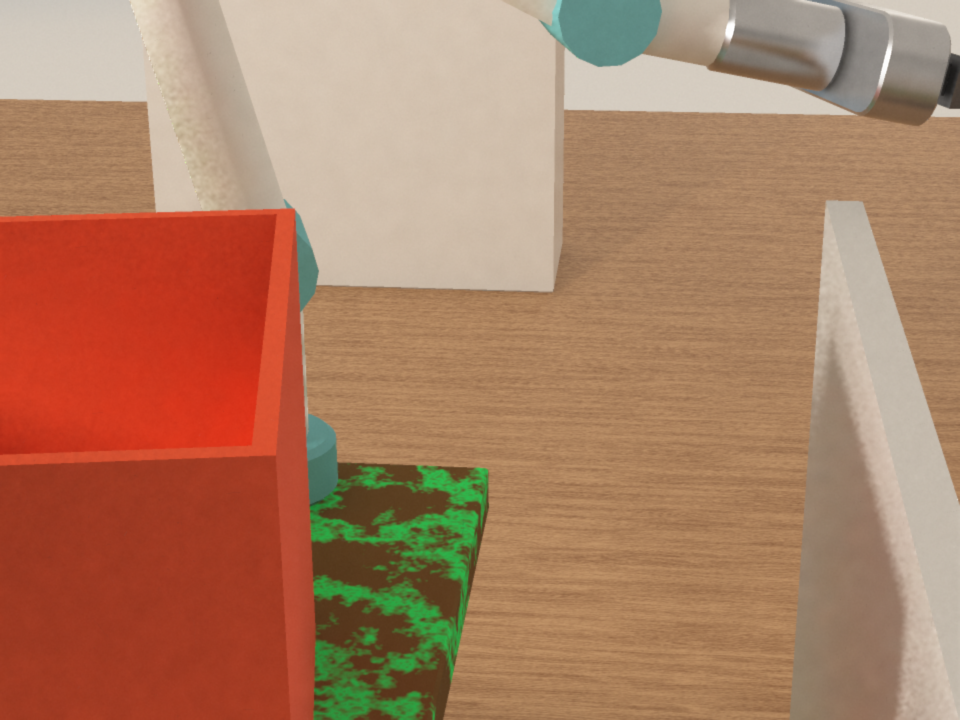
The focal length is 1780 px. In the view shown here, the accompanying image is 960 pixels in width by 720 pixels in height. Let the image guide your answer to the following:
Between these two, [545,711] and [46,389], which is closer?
[46,389]

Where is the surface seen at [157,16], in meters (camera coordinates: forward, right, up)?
(0.901, -0.163, 0.174)

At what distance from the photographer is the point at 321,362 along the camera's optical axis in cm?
333.0

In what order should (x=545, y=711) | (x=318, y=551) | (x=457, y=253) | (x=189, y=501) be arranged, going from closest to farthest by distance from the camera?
1. (x=189, y=501)
2. (x=318, y=551)
3. (x=545, y=711)
4. (x=457, y=253)

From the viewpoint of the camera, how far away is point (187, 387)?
2.700 ft

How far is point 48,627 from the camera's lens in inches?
22.83

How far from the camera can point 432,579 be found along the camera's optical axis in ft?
3.061

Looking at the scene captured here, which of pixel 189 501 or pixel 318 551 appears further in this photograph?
pixel 318 551

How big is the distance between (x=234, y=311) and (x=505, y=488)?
2045 millimetres

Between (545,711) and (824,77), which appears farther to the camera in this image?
(545,711)

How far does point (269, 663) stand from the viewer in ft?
1.939

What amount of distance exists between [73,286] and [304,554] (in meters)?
0.161

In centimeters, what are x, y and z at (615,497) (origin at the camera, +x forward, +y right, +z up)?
(280.5, 21.4, -21.7)

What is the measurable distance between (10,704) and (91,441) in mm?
253

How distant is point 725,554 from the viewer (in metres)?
2.630

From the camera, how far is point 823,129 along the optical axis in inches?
190.78

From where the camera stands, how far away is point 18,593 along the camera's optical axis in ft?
1.884

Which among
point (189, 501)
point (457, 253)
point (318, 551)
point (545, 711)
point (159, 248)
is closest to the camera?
point (189, 501)

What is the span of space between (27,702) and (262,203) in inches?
16.17

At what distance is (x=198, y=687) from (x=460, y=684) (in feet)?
5.736

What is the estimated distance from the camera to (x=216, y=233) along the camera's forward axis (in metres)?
0.796

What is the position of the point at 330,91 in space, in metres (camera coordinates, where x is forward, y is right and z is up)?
(3.552, -0.299, 0.536)

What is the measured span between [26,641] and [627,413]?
255.6 centimetres
